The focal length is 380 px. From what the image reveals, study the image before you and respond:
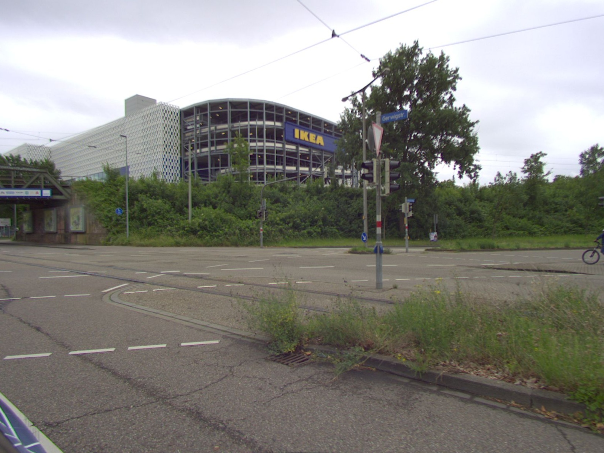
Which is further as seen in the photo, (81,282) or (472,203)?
(472,203)

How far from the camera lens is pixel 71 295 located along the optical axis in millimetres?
8928

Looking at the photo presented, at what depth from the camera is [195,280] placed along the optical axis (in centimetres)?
1131

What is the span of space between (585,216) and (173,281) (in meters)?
59.4

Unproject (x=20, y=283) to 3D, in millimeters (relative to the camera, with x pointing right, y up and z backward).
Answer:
(-8301, -1641, -11065)

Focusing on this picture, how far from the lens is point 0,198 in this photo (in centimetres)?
4170

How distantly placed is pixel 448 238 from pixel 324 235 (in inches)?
626

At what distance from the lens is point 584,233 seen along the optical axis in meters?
50.4

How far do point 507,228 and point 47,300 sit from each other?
50.5 m

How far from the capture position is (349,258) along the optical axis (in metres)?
19.6

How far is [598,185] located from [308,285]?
170 feet

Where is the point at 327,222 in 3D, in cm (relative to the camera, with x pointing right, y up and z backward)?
(261, 40, -3953)

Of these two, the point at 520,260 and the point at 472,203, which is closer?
the point at 520,260

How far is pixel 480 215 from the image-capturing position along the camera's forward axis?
4894 centimetres

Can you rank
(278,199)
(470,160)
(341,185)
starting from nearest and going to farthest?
(470,160), (278,199), (341,185)

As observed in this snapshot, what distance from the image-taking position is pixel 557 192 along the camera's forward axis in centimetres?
5886

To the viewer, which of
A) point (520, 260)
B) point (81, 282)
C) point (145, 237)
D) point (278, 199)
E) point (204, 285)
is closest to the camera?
point (204, 285)

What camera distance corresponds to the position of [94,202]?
39.4 meters

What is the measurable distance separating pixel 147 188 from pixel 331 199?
21.8m

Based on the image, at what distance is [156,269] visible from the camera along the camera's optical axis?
14587 millimetres

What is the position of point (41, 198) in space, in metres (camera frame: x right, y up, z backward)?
(-29.74, 3.07, -42.81)

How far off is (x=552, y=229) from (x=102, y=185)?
5629 centimetres

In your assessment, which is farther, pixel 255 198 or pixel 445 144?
pixel 255 198
